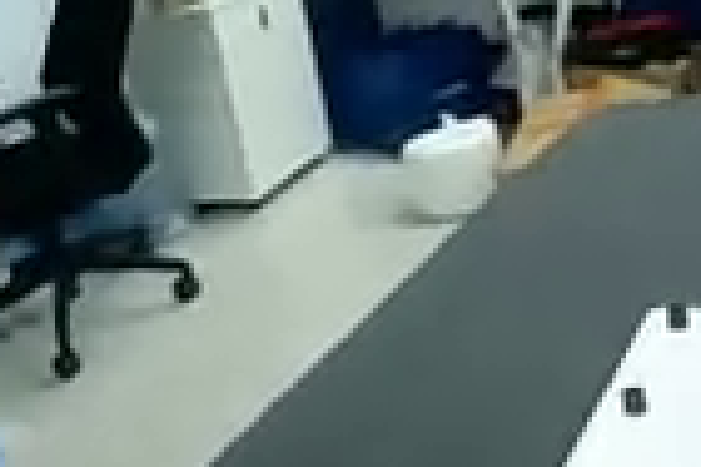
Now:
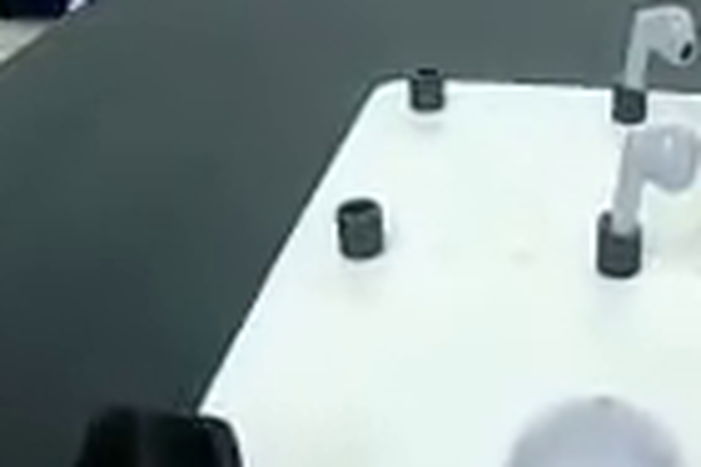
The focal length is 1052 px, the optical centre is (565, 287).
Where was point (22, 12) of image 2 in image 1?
[357, 147]
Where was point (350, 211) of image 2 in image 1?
[629, 392]
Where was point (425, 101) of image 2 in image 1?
[676, 323]
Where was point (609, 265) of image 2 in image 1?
out of view
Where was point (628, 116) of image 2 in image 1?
out of view
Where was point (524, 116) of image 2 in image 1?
out of view
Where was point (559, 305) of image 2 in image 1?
out of view
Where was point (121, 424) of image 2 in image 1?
out of view
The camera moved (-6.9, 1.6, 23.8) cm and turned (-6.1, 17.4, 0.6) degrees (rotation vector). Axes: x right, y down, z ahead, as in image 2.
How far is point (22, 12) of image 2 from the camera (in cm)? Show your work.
Same point in image 1: (357, 147)
Lens distortion: too large to triangulate
Depth by eye ≈ 265.1 cm
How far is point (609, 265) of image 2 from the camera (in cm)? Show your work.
Same point in image 1: out of view, so can't triangulate
Depth by eye ≈ 23.7 cm
